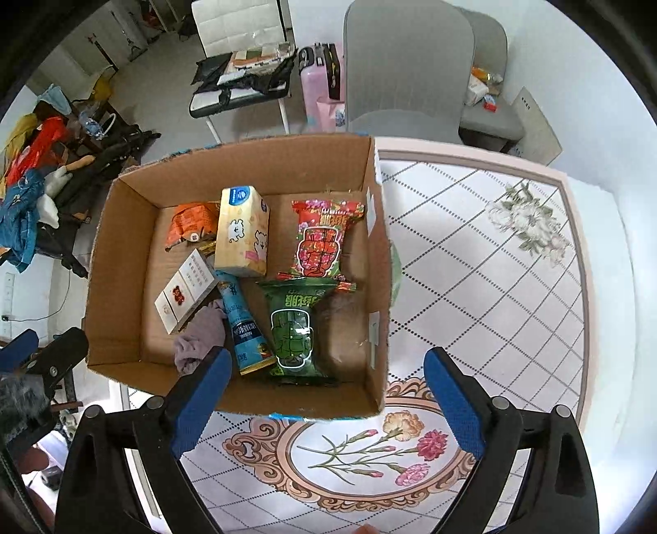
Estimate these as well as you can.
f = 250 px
Verify: the point at [295, 185] has smaller depth from the camera than the yellow tissue pack at pixel [244, 230]. Answer yes or no.
No
What's the z-distance of the cardboard box at pixel [123, 263] from the camera, in cm? Number only.
27
From the camera's point of view, how much farther is the table at pixel [472, 267] than the green packet at pixel [294, 329], in cm? Number only.
6
Could you check if the orange packet at pixel [191, 224] is closer to the camera than 10 cm? Answer yes or no.
No
When you look at this picture and think about how far things are from the camera, which would you say is nearer, the white carton at pixel [187, 292] or the point at [150, 126]?
white carton at pixel [187, 292]
